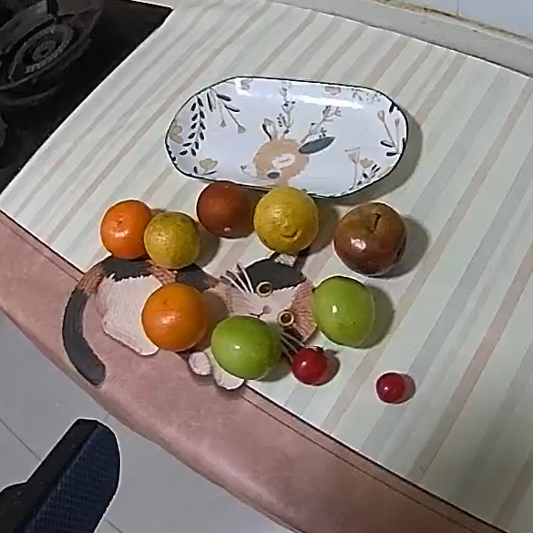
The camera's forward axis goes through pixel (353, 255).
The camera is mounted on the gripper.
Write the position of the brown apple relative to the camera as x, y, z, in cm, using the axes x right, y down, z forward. (1.7, -2.3, 49.2)
